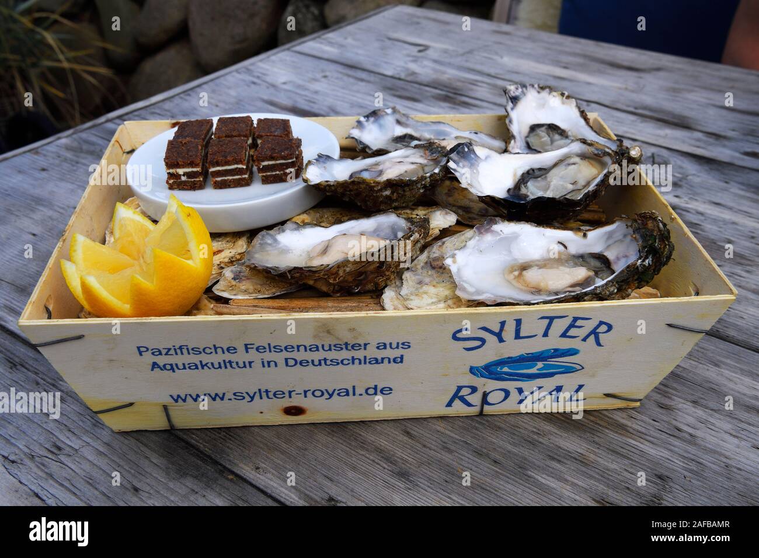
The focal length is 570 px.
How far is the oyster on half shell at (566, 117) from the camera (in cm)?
39.0
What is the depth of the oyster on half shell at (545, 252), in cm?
29.7
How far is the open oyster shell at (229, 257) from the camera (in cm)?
33.2
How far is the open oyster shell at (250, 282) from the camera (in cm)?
30.5
